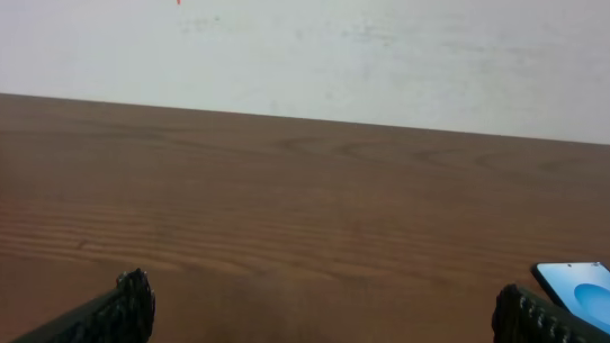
<question>How far left/right must the TCP travel to sit in line with the phone?</question>
<answer>23.3 centimeters to the right</answer>
<question>How far away from the viewer does the phone sit?</question>
<answer>around 32.6 centimeters</answer>
